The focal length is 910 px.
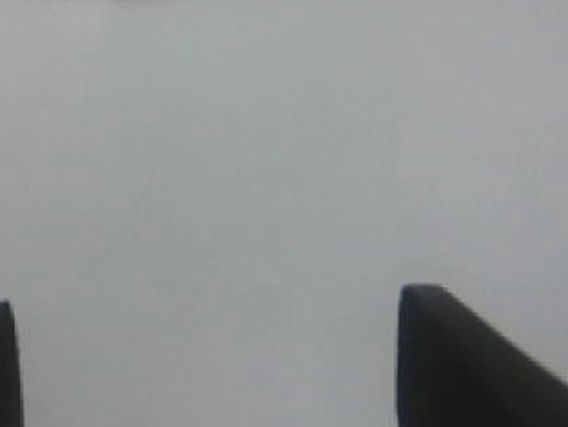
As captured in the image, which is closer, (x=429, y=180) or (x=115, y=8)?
(x=429, y=180)

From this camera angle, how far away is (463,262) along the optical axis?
42.3 cm

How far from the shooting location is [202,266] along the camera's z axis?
42.3 cm

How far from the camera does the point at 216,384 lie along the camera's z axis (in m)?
0.388

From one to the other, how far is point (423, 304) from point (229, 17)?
0.431 meters

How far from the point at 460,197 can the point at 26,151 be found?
8.67 inches

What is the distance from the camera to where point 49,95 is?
0.488 m

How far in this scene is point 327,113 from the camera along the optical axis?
477 mm

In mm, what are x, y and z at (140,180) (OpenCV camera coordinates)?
(-72, -16, 452)

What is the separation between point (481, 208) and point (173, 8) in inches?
8.53

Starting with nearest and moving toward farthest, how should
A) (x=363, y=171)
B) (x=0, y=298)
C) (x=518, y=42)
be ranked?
(x=0, y=298), (x=363, y=171), (x=518, y=42)

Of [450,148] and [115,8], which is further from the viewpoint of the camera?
[115,8]

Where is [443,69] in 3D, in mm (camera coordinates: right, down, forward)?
(86, -78, 496)

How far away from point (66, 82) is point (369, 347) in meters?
0.224

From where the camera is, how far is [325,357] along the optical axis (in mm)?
396

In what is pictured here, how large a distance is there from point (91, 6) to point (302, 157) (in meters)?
0.174

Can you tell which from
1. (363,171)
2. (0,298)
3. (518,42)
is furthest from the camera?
(518,42)

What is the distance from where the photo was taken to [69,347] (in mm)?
398

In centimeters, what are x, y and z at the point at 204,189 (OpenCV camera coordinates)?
(-3.9, -1.2, 44.8)

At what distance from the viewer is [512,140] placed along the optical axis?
0.465 m

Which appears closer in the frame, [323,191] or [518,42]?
[323,191]

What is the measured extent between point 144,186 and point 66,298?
7.1cm

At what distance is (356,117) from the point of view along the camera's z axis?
1.563 ft
